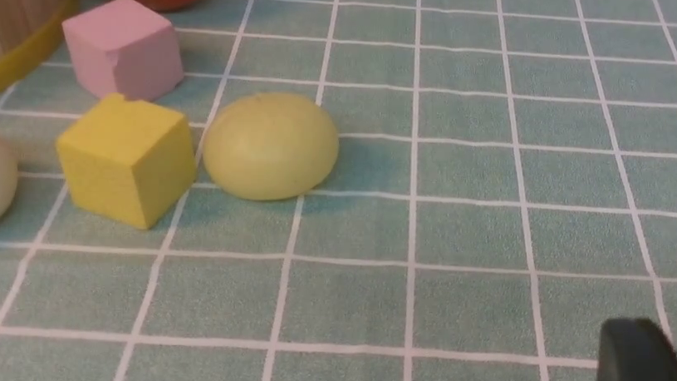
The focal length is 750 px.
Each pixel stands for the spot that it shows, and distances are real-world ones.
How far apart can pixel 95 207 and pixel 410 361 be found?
143mm

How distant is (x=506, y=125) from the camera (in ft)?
1.202

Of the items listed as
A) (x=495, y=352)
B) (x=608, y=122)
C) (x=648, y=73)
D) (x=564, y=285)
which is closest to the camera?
(x=495, y=352)

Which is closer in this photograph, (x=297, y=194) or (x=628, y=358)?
(x=628, y=358)

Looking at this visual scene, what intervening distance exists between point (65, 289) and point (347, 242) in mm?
107

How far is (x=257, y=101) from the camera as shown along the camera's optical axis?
320mm

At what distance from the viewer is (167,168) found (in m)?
0.311

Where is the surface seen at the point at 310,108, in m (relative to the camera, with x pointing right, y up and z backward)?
(-0.012, 0.035, -0.322)

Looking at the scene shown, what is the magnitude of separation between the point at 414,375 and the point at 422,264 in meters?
0.052

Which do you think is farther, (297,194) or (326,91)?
(326,91)

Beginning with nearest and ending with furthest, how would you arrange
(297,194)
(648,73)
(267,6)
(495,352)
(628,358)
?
1. (628,358)
2. (495,352)
3. (297,194)
4. (648,73)
5. (267,6)

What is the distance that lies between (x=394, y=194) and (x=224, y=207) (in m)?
0.072

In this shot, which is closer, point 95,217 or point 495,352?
point 495,352

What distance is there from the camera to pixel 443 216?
1.047ft

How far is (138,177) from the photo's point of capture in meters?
0.295

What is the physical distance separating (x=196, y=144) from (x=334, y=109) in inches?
2.72

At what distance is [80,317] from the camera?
0.927 feet

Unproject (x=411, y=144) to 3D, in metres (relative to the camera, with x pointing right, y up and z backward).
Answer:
(0.035, 0.022, -0.355)

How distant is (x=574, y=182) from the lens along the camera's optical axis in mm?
335

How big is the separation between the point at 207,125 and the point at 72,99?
0.069 metres

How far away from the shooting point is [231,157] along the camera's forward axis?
1.012 ft

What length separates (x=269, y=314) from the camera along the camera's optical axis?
0.925 feet

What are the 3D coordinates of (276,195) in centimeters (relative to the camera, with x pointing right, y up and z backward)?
(-2.6, -0.2, -31.7)
